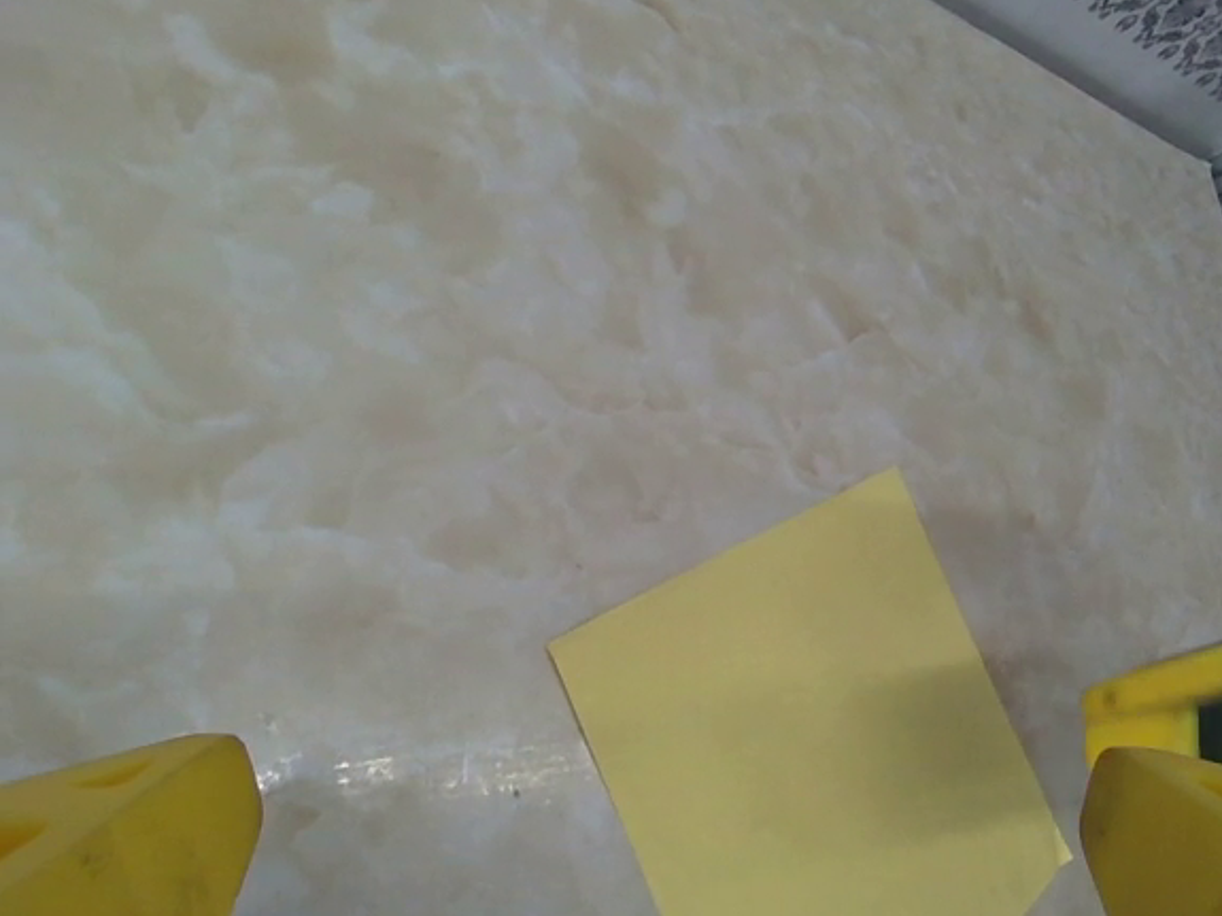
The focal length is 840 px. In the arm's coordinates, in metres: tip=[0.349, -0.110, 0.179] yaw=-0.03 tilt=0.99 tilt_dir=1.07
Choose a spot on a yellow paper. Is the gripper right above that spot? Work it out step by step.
Yellow paper: at (827, 793)
Spot straight below the gripper: (316, 799)
Offset right in the picture ≈ 0.182 m
Offset up in the picture ≈ 0.006 m
Picture right, in the arm's axes = (cos(yaw), sin(yaw)) = (cos(-0.03), sin(-0.03)) = (1.000, -0.030)
Picture up, in the arm's axes = (-sin(yaw), cos(yaw)) = (0.030, 1.000)
Move = offset right · picture right + offset up · picture up = 0.182 · (1.000, -0.030) + 0.006 · (0.030, 1.000) = (0.182, 0.001) m
Goal = tip + move = (0.349, -0.110) + (0.182, 0.001) = (0.531, -0.109) m
Distance to move = √(0.182² + 0.001²) = 0.182 m
Lined up (within 0.02 m)? 0.182 ≥ 0.02, so no
